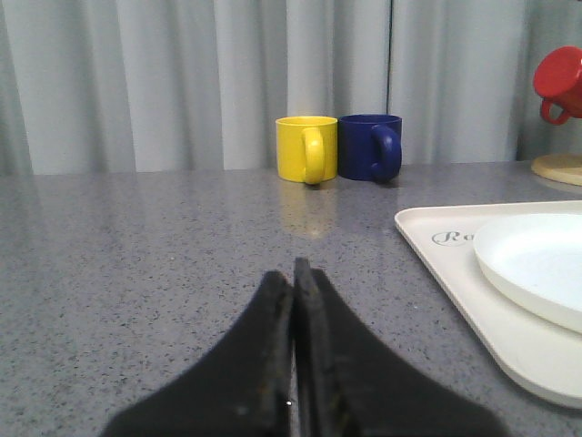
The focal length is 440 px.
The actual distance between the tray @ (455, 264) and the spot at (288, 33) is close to 42 cm.
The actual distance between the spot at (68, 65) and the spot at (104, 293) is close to 45 cm.
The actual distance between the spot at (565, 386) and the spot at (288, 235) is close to 26 cm.
